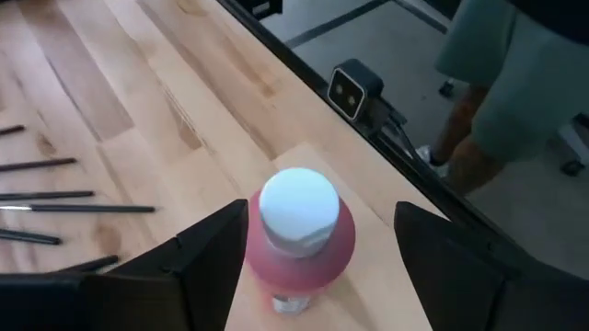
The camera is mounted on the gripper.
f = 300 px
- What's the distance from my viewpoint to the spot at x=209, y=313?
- 0.073 m
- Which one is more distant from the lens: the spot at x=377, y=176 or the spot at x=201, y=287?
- the spot at x=377, y=176
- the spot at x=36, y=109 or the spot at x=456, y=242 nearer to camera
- the spot at x=456, y=242
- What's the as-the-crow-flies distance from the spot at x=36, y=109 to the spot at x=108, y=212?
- 0.163 m
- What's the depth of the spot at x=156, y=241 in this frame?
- 0.254 m
